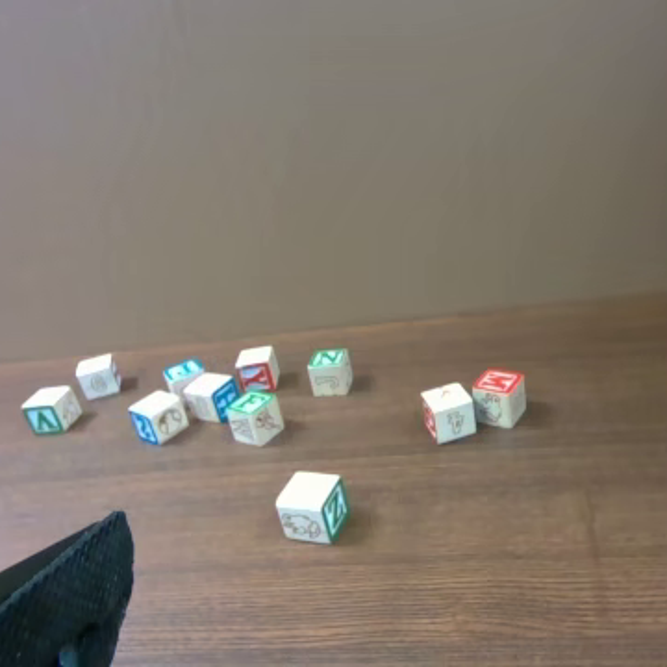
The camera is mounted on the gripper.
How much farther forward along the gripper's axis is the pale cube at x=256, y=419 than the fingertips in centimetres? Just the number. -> 31.2
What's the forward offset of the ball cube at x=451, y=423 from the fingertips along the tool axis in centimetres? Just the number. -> 29.0
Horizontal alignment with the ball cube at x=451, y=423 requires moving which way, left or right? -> right
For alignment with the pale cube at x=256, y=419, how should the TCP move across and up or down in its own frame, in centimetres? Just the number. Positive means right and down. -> [-12.7, 17.7]
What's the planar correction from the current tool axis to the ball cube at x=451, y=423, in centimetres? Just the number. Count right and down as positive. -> [1.8, 16.5]
